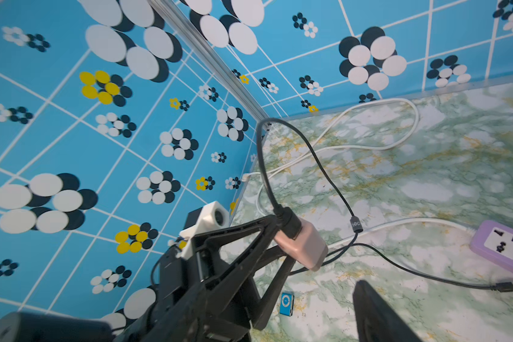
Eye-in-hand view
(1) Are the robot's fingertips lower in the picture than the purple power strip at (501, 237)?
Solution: yes
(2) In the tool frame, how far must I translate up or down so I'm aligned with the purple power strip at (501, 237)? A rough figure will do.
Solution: 12 cm down
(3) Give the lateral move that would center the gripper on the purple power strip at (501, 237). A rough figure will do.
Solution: 34 cm to the right
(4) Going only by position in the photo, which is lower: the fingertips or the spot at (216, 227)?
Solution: the fingertips
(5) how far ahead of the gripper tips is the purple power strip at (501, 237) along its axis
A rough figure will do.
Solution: 17 cm
